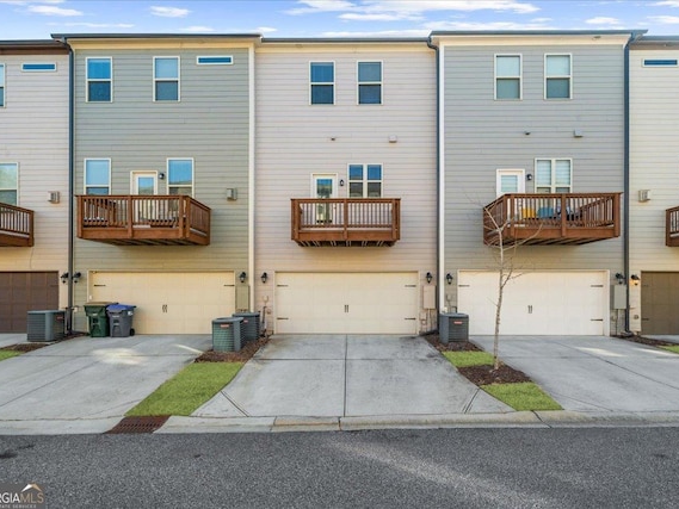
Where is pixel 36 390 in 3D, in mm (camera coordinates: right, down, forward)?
(-5298, 2387, 5988)

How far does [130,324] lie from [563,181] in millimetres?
14001

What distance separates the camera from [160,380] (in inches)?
251

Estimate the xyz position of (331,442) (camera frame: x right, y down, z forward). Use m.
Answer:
(-0.10, 2.38, 4.17)

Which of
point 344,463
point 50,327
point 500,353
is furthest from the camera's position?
point 50,327

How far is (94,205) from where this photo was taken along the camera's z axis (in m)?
9.31

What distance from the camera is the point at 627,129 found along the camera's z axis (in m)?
9.90

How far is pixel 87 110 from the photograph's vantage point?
35.0 feet

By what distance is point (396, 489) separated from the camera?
10.6 ft

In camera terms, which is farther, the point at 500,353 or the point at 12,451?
the point at 500,353

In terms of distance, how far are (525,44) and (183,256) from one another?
12620mm

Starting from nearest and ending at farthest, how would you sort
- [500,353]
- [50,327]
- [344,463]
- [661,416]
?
[344,463]
[661,416]
[500,353]
[50,327]

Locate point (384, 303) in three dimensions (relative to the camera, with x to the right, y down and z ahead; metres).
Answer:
(1.45, 1.55, 10.39)

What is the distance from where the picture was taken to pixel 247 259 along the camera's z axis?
34.3 feet

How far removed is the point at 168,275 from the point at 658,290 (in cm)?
1527

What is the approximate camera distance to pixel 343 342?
9.27 m

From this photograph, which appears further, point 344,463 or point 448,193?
point 448,193

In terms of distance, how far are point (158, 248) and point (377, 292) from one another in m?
7.00

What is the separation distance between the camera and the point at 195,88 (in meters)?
10.6

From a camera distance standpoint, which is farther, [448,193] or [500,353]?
[448,193]

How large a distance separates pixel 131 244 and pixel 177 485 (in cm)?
894

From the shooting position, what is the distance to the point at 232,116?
10.6 meters

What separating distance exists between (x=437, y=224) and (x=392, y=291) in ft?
8.31
